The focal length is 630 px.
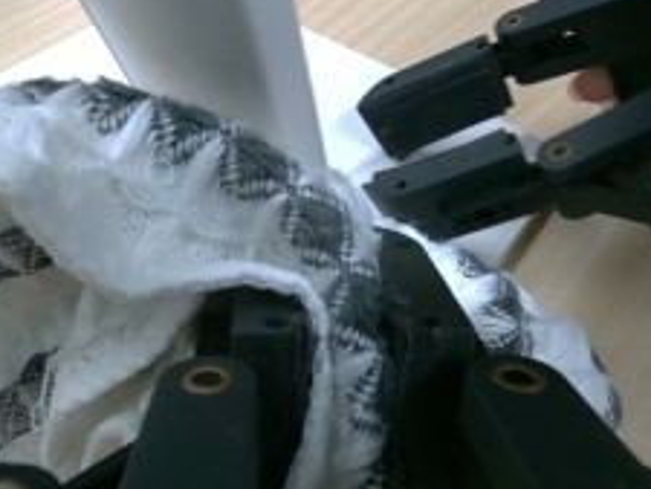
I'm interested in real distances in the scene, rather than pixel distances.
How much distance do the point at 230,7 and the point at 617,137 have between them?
98mm

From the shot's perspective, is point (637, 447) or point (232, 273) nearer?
point (232, 273)

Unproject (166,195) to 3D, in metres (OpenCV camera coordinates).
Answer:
(-0.022, -0.007, 0.084)

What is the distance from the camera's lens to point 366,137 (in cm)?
20.7

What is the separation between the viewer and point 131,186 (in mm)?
83

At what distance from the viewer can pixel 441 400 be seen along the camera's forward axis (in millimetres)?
81

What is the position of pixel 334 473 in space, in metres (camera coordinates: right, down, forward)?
(0.001, 0.029, 0.081)

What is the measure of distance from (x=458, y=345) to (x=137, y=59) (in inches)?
2.17

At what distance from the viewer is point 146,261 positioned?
8.4 cm

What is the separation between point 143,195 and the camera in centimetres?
8.3

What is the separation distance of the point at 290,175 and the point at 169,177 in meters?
0.016

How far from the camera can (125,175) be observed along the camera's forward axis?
0.083m

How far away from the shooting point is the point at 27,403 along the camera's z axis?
104 millimetres

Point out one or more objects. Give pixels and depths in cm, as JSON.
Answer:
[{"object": "patterned cloth", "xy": [99, 221], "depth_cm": 8.2}, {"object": "white lamp", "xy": [169, 4], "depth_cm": 7.6}]

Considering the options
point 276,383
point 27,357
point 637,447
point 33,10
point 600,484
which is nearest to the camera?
point 600,484

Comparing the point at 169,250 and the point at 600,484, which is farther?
the point at 169,250

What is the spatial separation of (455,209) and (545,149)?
0.026m

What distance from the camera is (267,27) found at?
0.074m
